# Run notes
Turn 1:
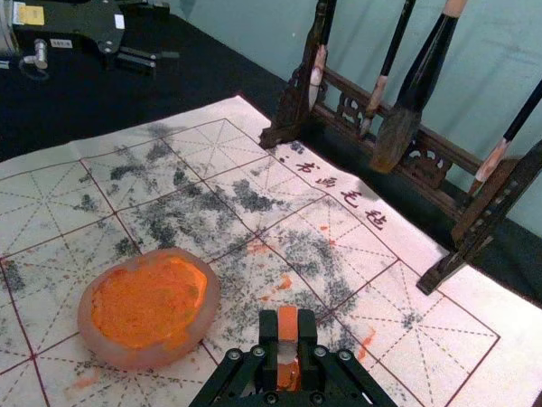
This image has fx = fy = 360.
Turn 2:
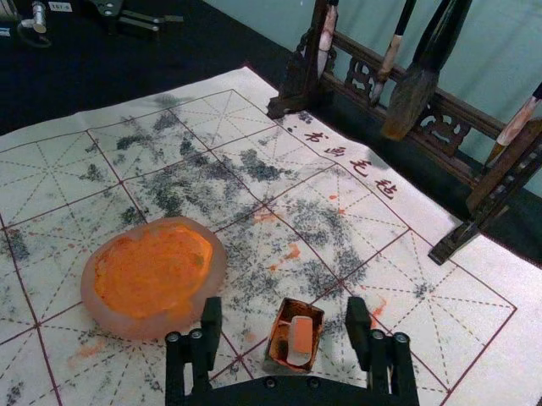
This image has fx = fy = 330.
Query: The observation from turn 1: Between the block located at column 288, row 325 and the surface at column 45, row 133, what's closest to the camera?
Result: block located at column 288, row 325
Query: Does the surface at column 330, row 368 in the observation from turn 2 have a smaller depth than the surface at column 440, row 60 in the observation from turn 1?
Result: yep
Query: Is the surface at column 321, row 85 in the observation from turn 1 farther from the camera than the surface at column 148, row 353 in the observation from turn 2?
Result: yep
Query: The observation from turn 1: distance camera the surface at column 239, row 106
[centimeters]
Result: 52.4
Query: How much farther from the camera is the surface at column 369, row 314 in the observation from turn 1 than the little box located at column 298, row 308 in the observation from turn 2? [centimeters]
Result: 8.8
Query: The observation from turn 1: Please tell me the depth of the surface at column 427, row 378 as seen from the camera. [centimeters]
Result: 26.0
